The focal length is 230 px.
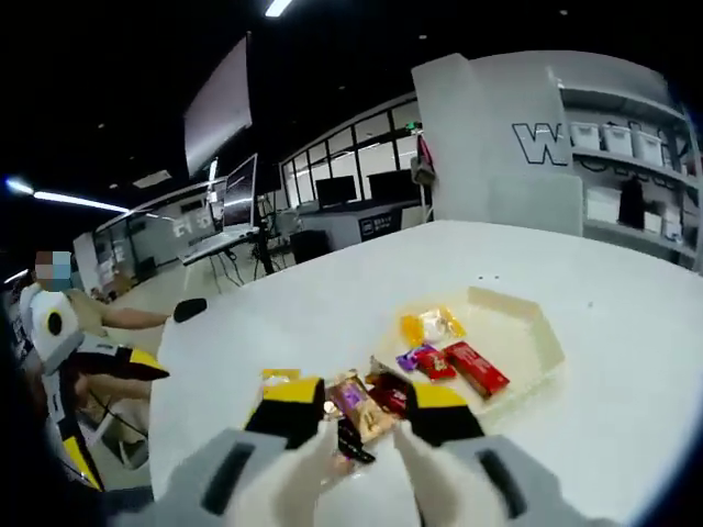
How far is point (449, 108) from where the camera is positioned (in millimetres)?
1886

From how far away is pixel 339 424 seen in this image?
0.168 m

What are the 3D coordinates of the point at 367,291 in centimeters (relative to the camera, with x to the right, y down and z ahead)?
(0.9, 2.8, 43.6)

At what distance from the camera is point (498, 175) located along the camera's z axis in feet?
6.273

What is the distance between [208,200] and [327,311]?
265.59 inches

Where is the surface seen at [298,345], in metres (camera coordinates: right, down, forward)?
(-0.090, 0.096, 0.302)

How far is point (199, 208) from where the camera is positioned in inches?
198.39

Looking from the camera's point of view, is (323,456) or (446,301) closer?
(323,456)

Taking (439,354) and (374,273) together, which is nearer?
(439,354)

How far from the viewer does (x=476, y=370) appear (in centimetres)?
18.6

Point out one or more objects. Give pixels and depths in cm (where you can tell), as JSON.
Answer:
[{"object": "purple-brown packs", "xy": [356, 407], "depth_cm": 17.8}, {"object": "tray", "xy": [534, 325], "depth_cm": 22.6}, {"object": "person", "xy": [123, 317]}, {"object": "yellow pack", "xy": [431, 326], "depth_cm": 26.2}, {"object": "red bar", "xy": [476, 369], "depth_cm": 18.7}]

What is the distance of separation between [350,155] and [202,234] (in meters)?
4.483

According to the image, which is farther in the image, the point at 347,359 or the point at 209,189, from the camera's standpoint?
the point at 209,189

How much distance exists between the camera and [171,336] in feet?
1.137

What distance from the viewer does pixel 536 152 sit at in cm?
154.9

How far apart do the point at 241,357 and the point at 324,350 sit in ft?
0.414

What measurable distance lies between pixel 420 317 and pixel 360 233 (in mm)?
1971

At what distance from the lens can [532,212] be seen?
1.789 metres
